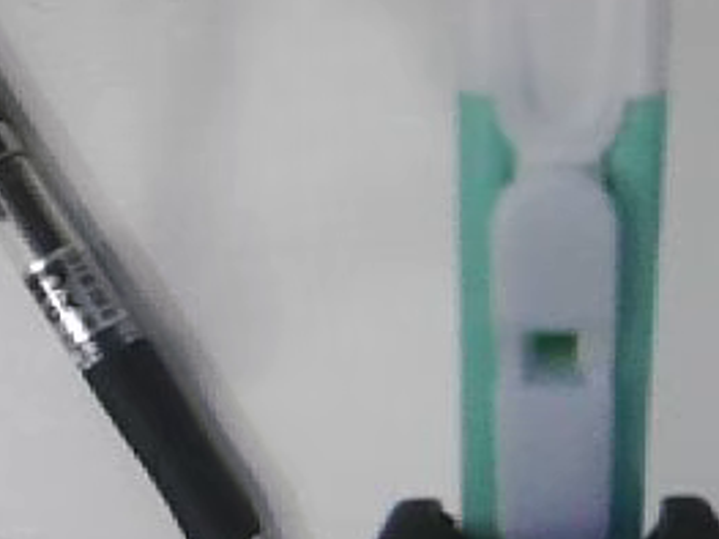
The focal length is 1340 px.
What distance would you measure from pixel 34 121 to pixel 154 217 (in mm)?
26

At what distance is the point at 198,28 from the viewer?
0.753 feet

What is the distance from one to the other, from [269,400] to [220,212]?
33 millimetres

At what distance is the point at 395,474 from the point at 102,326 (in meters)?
0.05

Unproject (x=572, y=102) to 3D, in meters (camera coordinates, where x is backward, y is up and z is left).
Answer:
(-0.094, 0.012, -0.015)

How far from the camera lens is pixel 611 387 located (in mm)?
99

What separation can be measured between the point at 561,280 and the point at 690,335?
0.12 meters

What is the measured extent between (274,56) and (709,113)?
72 millimetres

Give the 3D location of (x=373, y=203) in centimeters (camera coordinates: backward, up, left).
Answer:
(-22.4, 1.1, -0.2)

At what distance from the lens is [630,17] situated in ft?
0.30

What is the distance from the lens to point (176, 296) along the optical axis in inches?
9.24

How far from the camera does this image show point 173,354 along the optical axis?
0.773 feet

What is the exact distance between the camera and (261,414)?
0.763ft

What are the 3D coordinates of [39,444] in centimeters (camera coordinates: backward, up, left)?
(-24.4, -3.0, 5.4)

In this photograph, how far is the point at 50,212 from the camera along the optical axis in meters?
0.23

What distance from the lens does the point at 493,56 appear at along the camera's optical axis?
95 mm

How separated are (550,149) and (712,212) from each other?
12.1 cm

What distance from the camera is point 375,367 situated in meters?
0.23
